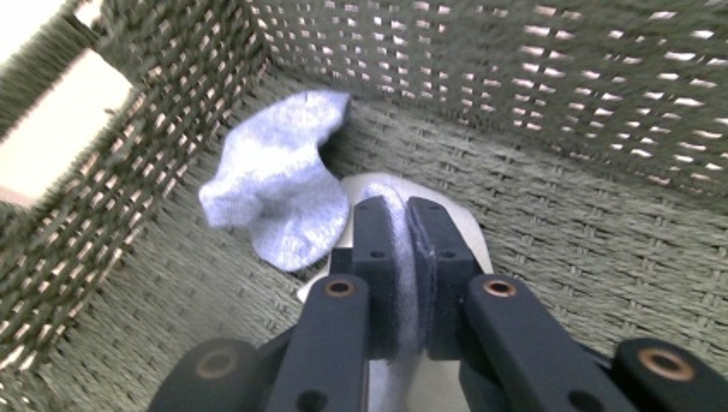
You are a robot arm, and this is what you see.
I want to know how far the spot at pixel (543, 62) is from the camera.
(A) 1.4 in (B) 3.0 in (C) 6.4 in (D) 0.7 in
C
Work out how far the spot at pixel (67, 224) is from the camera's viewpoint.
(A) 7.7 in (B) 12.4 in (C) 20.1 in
A
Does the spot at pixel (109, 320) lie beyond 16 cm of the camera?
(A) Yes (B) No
A
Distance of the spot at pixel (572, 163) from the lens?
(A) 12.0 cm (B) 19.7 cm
B
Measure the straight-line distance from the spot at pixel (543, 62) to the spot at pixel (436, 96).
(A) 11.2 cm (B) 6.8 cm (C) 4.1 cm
B
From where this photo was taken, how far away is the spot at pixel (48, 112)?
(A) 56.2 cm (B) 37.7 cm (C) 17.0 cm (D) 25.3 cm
D
